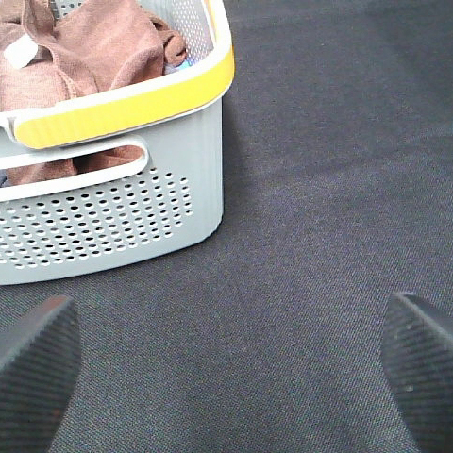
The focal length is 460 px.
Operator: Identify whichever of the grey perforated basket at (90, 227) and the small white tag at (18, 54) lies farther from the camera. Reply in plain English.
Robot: Seen from the camera, of the grey perforated basket at (90, 227) and the small white tag at (18, 54) the further one is the small white tag.
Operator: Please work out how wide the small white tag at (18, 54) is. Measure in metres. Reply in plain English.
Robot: From the image, the width of the small white tag at (18, 54) is estimated at 0.03 metres.
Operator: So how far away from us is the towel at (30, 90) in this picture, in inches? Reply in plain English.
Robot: From where the picture was taken, the towel at (30, 90) is about 18 inches away.
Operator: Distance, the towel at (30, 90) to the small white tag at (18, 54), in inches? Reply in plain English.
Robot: The real-world distance between the towel at (30, 90) and the small white tag at (18, 54) is approximately 2 inches.
